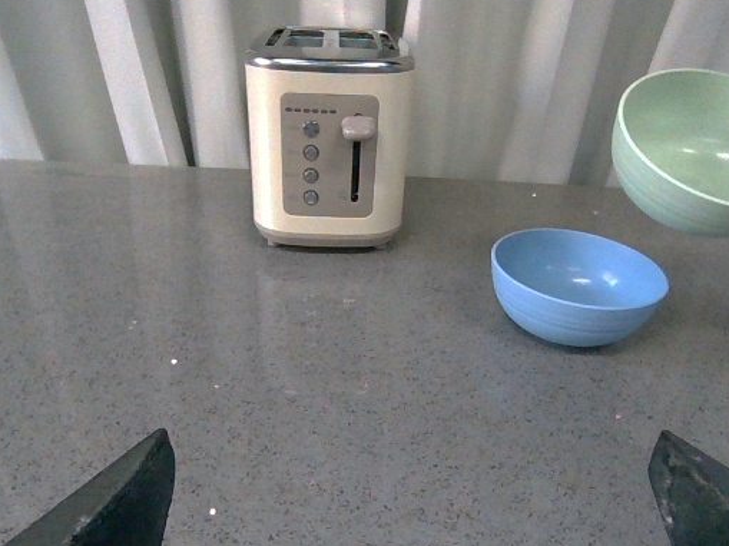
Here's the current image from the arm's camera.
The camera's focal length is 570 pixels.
Q: If we only count the gripper's forward direction, how far is the cream toaster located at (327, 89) from the fingertips (mm)?
A: 444 mm.
Q: In the wrist view, how should the gripper be shifted to sit in line with the cream toaster (mm)?
A: 30 mm left, 5 mm up.
